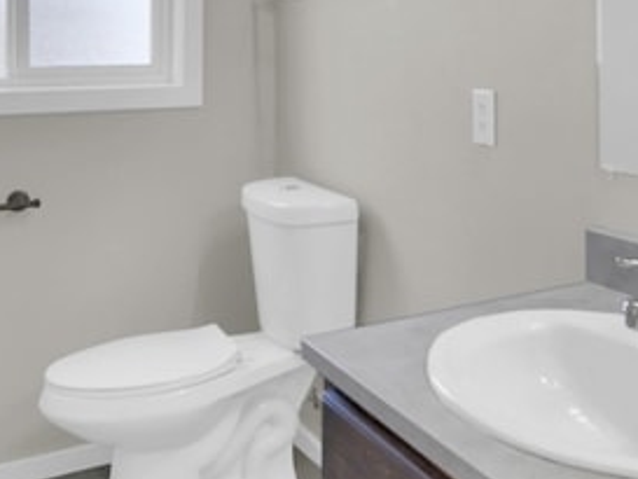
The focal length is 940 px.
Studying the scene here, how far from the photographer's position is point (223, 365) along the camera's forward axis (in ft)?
7.80

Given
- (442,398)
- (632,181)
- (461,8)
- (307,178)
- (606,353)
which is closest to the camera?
(442,398)

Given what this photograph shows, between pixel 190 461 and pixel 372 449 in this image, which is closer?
pixel 372 449

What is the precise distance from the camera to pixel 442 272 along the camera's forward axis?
2.15m

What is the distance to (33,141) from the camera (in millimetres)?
2740

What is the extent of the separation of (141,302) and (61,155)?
502mm

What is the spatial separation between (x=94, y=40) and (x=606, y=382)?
6.86 feet

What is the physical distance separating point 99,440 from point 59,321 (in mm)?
619

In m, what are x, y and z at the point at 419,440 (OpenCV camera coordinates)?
(0.11, 0.22, 1.02)

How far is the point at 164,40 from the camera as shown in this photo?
294 cm

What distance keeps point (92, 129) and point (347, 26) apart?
0.83 m

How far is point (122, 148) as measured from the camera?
2.85m

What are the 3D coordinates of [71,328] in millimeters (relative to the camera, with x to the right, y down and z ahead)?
(-716, 255, 2870)

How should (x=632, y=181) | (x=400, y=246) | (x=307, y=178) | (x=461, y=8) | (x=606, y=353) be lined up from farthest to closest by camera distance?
(x=307, y=178), (x=400, y=246), (x=461, y=8), (x=632, y=181), (x=606, y=353)

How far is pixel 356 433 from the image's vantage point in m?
1.20

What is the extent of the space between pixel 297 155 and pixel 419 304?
31.8 inches

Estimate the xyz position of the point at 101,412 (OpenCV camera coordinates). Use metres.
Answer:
(-0.49, 0.39, 2.25)

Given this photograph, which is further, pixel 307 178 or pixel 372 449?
pixel 307 178

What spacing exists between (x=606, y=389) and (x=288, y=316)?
4.37 ft

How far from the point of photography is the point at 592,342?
1.28 meters

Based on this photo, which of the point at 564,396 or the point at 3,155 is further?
the point at 3,155

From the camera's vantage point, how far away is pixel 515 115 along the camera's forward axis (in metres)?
1.82

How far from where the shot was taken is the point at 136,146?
9.40 ft
